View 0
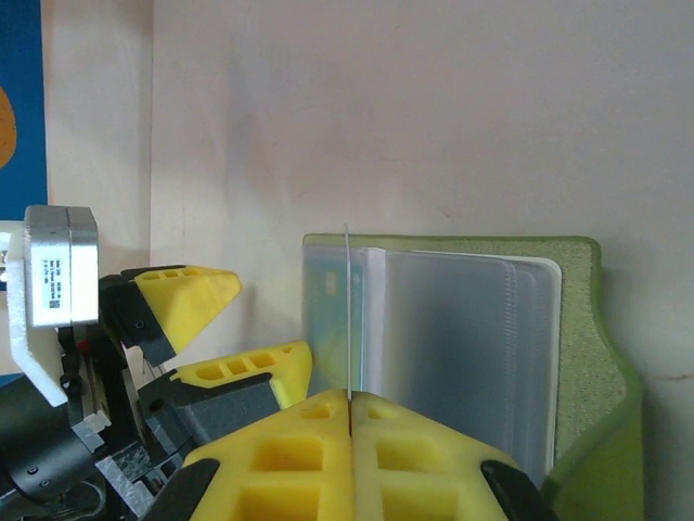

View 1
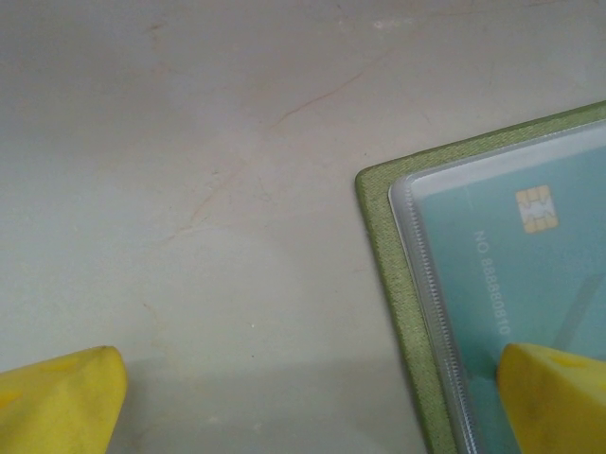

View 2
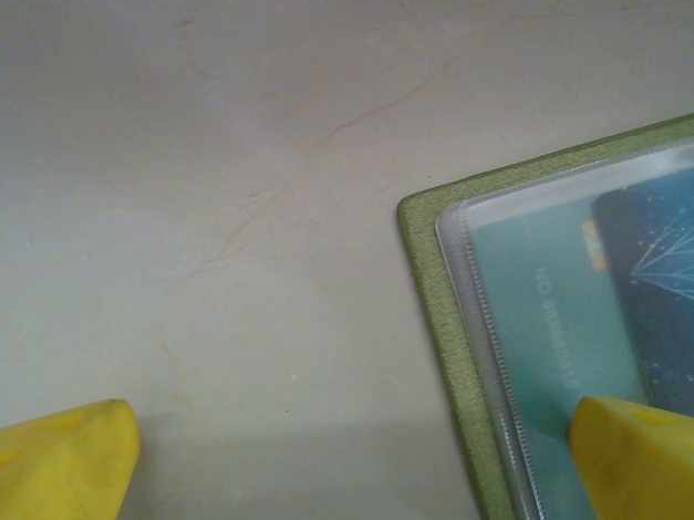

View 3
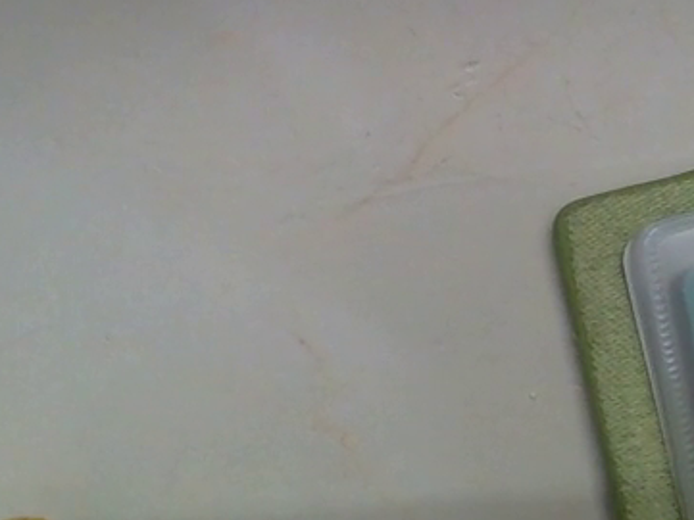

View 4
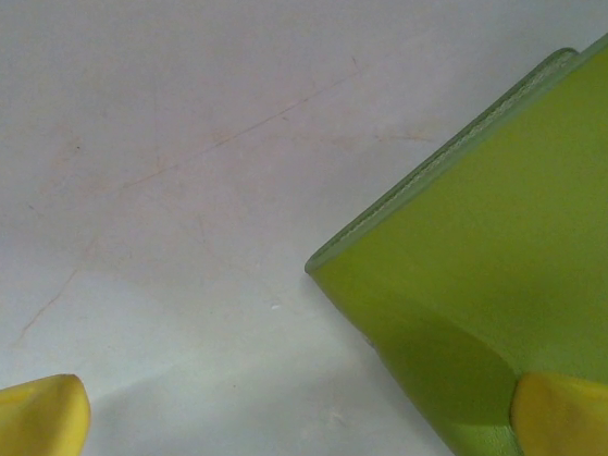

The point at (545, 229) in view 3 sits 9.7 centimeters from the camera.
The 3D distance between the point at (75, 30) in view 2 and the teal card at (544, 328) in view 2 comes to 13.4 centimeters.
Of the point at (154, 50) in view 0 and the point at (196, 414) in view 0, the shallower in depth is the point at (196, 414) in view 0.
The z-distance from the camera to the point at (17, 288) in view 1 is 10.7 centimeters.
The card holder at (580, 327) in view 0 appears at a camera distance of 10.3 centimeters.
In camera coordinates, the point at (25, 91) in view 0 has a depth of 56.1 centimeters.
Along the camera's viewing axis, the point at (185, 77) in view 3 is 10.3 centimeters out.
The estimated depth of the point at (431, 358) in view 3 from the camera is 10.0 centimeters.
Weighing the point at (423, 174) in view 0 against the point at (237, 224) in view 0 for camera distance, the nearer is the point at (423, 174) in view 0.
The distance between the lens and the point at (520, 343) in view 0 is 11.7 centimeters.
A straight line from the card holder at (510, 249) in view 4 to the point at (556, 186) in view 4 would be 1.5 centimeters long.
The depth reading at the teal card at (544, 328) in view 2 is 9.9 centimeters.
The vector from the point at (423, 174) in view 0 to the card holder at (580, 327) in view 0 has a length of 7.7 centimeters.
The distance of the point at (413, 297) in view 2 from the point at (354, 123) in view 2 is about 4.4 centimeters.
